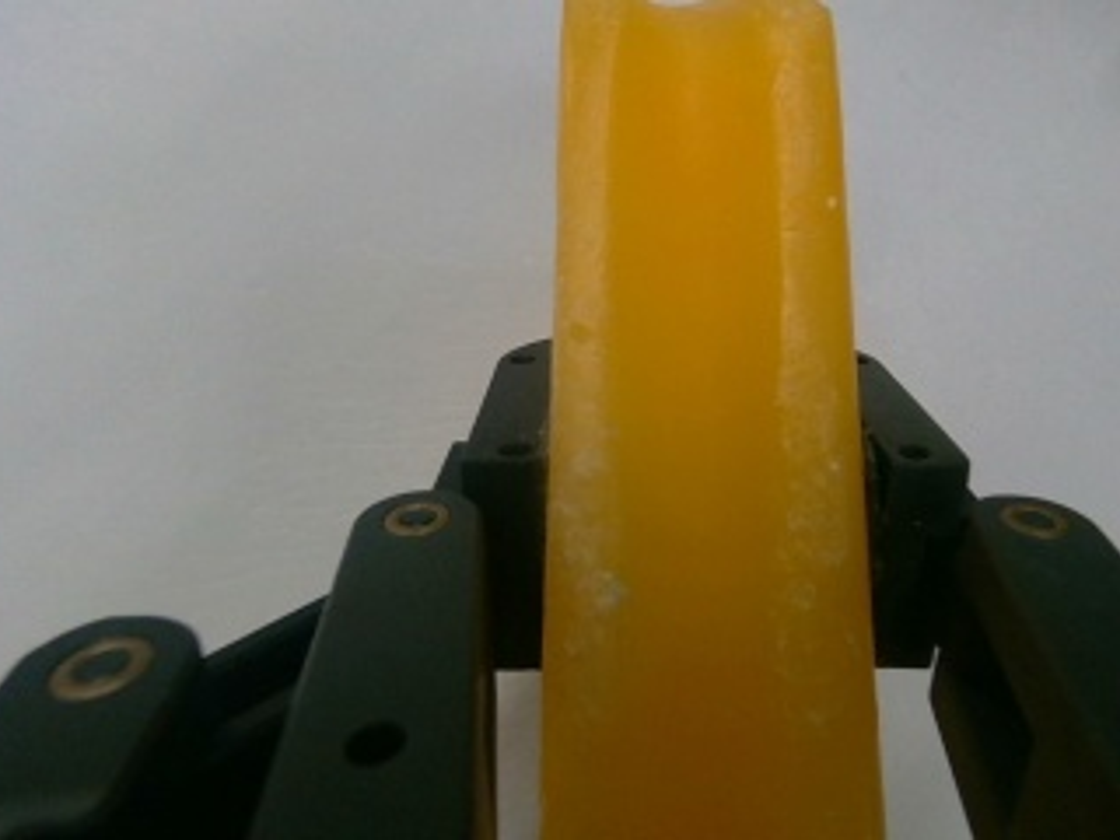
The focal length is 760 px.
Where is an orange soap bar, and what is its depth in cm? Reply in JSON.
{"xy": [708, 666], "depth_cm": 7.2}
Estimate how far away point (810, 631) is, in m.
0.073
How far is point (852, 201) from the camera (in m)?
0.159
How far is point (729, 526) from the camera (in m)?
0.075
